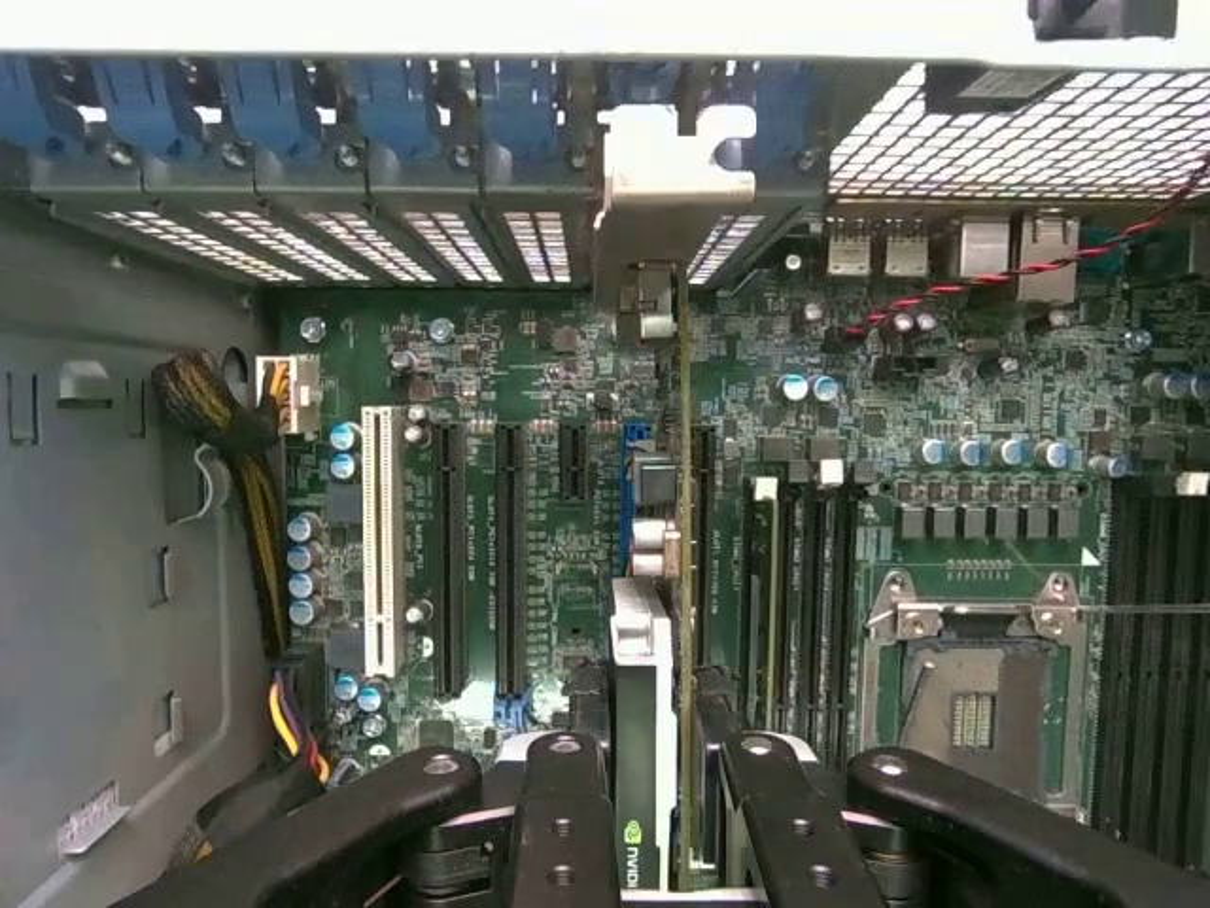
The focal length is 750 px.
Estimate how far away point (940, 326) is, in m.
0.24
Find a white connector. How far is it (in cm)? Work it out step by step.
Position in the image: (305, 396)
Endpoints: (288, 356), (288, 434)
Size in the image = 434 - 356 = 78 px
True size ≈ 2.3 cm
Distance = focal length * true size / size in the image = 750 * 2.3 / 78 = 22.1 cm
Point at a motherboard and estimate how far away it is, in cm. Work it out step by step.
Position in the image: (910, 471)
Endpoints: (292, 520), (1113, 524)
Size in the image = sqrt((1113 - 292)^2 + (524 - 520)^2) = 821 px
True size ≈ 27.2 cm
Distance = focal length * true size / size in the image = 750 * 27.2 / 821 = 24.8 cm
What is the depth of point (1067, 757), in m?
0.25
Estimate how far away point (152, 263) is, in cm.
18.0
